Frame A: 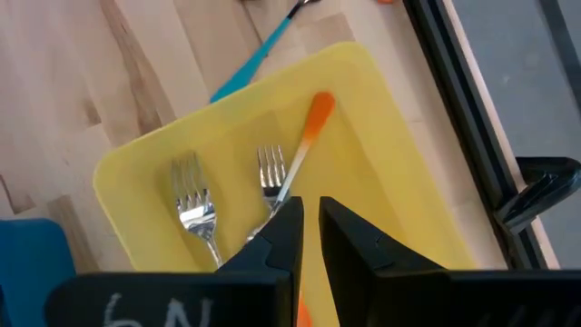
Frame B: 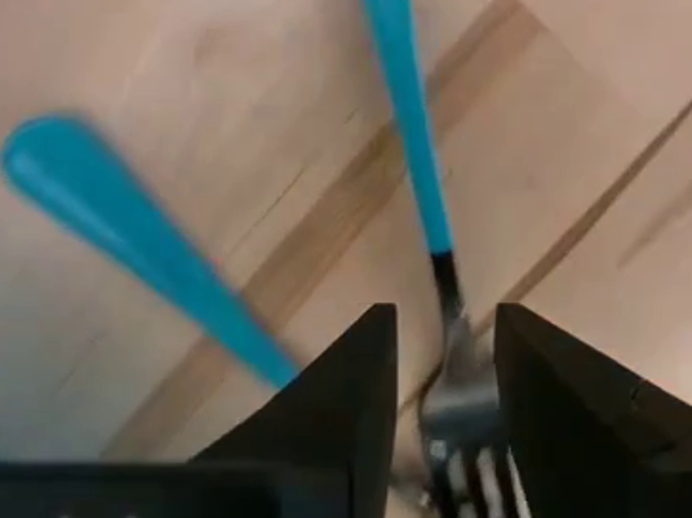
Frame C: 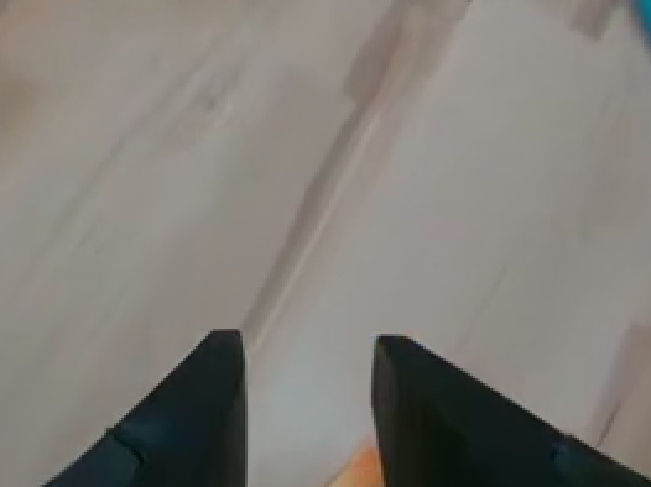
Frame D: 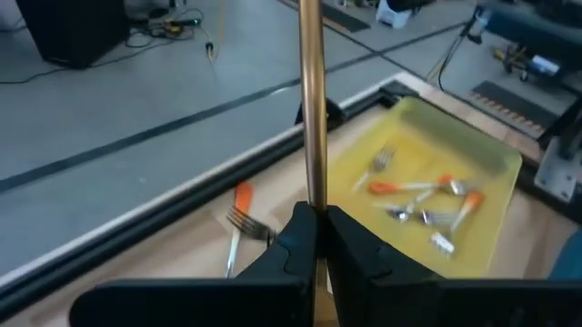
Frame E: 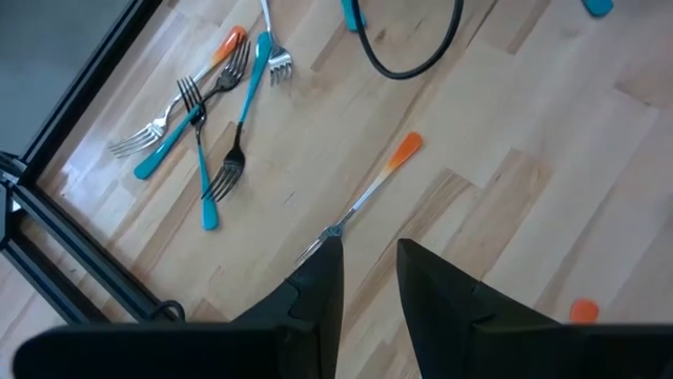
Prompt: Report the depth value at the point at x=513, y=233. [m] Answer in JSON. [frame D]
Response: {"value_m": 0.395}

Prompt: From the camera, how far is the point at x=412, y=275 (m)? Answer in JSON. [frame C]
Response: {"value_m": 0.237}

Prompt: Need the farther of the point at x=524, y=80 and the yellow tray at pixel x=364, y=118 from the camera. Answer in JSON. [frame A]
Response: {"value": "point at x=524, y=80"}

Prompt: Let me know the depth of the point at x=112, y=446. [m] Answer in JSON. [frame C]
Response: {"value_m": 0.070}

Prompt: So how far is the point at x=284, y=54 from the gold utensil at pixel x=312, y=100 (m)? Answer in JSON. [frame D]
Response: {"value_m": 2.659}

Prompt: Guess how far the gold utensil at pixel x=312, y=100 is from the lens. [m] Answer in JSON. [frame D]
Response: {"value_m": 0.094}

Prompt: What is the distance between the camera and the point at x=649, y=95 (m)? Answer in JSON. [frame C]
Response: {"value_m": 0.272}

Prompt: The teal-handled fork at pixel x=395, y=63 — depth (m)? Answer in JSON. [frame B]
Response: {"value_m": 0.115}

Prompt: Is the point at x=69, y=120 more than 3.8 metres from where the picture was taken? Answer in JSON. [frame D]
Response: {"value": false}

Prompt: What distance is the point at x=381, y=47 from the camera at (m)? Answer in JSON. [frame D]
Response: {"value_m": 3.019}

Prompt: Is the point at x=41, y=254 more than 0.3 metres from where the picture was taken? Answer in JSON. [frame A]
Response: {"value": false}

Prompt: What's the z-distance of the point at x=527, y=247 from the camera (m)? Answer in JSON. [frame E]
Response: {"value_m": 0.300}

